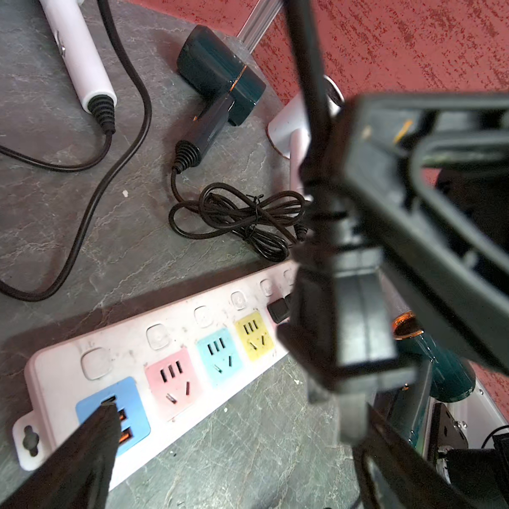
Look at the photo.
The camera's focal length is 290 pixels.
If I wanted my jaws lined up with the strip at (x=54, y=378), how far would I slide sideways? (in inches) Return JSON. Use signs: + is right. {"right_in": -3.8}
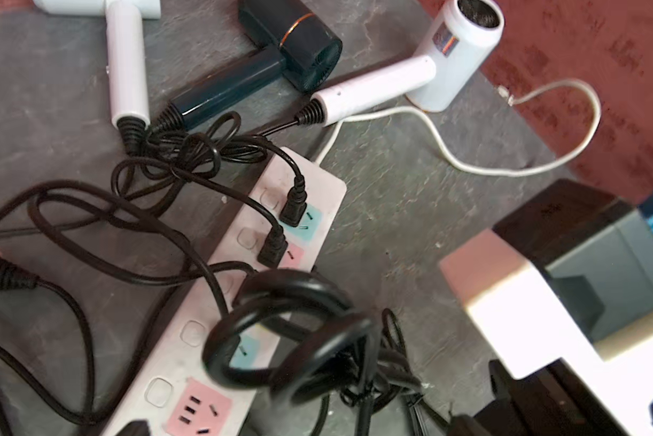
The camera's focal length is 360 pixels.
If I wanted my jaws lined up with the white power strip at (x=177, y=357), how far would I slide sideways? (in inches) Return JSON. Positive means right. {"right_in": -3.4}
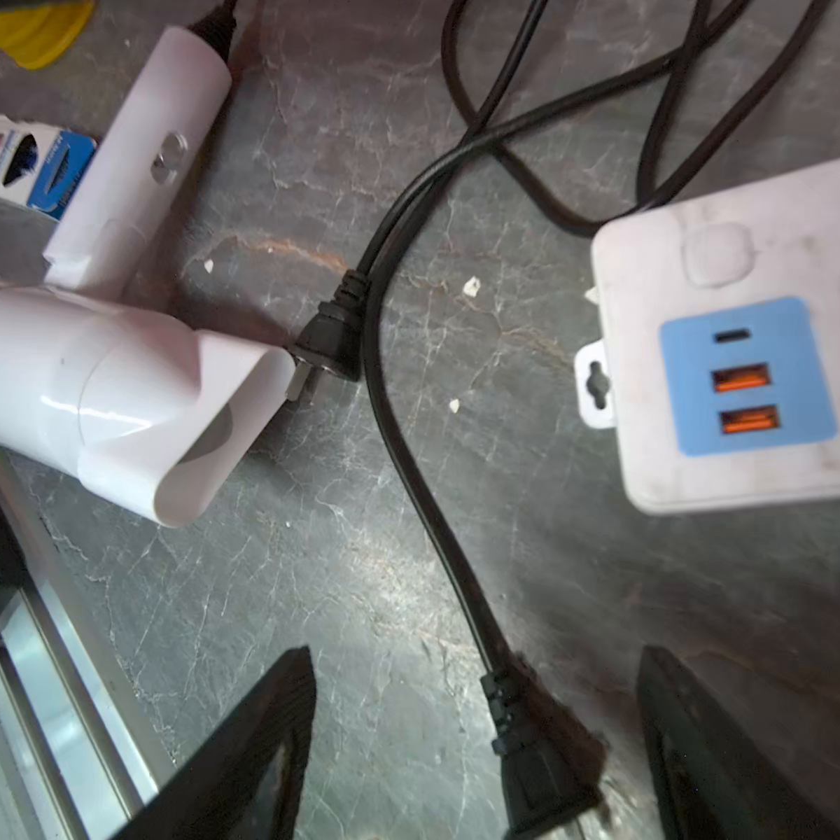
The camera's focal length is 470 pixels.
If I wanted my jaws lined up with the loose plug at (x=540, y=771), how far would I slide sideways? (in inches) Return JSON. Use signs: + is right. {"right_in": 0.7}
